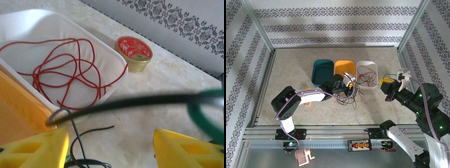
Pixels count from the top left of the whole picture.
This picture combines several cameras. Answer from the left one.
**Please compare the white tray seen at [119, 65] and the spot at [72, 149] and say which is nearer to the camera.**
It looks like the spot at [72, 149] is nearer.

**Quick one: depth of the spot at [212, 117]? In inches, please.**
About 12.7 inches.

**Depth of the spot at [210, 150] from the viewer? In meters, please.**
The camera is 0.064 meters from the spot at [210, 150].

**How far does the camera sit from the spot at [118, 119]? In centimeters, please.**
Roughly 25.4 centimeters.

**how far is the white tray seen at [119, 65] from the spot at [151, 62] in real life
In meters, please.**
About 0.167 meters apart.

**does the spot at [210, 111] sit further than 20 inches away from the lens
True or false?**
false

